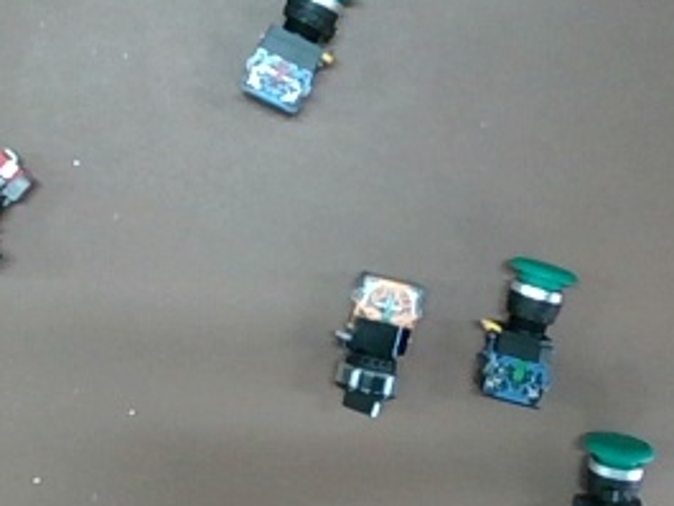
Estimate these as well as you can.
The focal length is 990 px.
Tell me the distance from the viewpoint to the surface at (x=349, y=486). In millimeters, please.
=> about 571 millimeters
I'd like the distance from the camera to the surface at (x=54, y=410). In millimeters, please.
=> about 557 millimeters
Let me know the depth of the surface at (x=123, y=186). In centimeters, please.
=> about 55 centimeters
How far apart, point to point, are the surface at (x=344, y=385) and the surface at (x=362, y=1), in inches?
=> about 8 inches
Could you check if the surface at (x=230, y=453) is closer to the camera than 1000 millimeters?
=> yes
